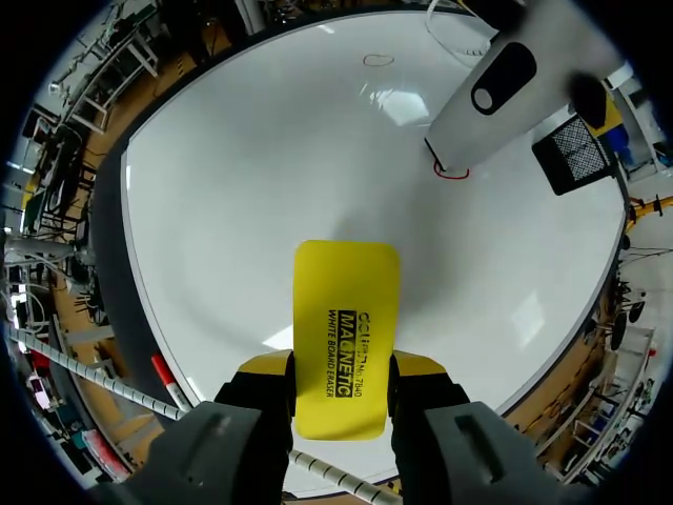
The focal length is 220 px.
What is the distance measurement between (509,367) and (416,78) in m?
0.332

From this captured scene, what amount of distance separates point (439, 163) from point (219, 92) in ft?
0.911

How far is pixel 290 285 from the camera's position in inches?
6.75

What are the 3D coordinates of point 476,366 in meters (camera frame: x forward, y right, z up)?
(0.161, 0.126, -0.102)

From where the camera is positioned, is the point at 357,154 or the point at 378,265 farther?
the point at 357,154

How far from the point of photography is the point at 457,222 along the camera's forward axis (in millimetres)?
171

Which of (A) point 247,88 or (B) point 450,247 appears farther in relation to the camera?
(A) point 247,88

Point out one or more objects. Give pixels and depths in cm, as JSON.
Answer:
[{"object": "eraser", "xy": [345, 336], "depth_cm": 9.1}]

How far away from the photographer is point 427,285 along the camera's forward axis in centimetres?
16.8

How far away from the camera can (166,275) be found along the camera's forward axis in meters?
0.177

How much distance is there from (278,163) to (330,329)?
6.07 inches

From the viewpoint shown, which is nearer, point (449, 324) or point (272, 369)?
point (272, 369)

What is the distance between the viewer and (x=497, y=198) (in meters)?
0.171

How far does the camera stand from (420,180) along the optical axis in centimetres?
17.4

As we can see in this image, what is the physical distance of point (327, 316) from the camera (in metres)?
0.092

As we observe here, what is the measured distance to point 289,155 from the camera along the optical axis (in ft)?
0.590

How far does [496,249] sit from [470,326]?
2.90 inches

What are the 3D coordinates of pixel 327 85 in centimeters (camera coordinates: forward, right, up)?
(18.5, -1.6, 18.4)
